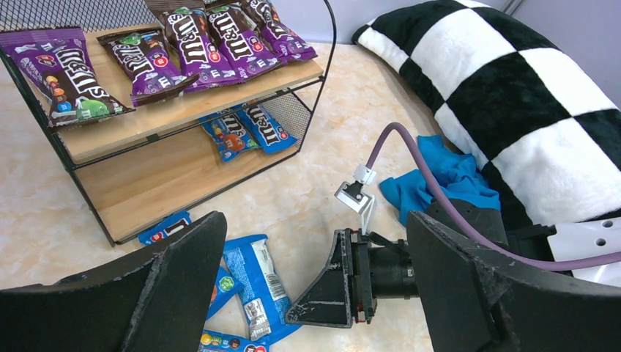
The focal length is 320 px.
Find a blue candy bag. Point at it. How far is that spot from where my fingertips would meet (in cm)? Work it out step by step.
Where the fingertips would meet: at (315, 217), depth ≈ 14.9 cm
Blue candy bag: at (266, 301), depth ≈ 36.7 cm
Forward = object depth − fingertip depth = 36.7 − 14.9 = 21.8 cm
Right of the fingertips ≈ -5.7 cm
Down from the fingertips ≈ 12.5 cm
Straight-line distance = √(forward² + right² + down²) = √(21.8² + (-5.7)² + 12.5²) = 25.8 cm
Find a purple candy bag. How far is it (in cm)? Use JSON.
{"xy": [253, 60], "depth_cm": 35.1}
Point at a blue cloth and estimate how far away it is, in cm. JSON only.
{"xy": [406, 192], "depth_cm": 52.7}
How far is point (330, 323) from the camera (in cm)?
33.8
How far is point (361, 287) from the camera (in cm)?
32.6
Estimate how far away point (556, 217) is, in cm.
46.6
